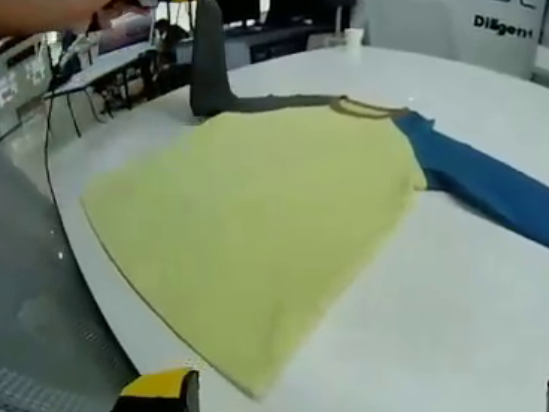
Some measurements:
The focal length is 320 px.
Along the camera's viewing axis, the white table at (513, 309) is 16.1 cm out.
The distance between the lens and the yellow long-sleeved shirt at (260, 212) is 28.9 cm.
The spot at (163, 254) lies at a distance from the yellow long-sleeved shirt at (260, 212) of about 9.6 cm.
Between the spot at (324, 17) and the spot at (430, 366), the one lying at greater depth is the spot at (324, 17).
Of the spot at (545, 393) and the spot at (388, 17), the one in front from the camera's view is the spot at (545, 393).
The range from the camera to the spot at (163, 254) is 26.4 cm.
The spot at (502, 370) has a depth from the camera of 13.1 cm.
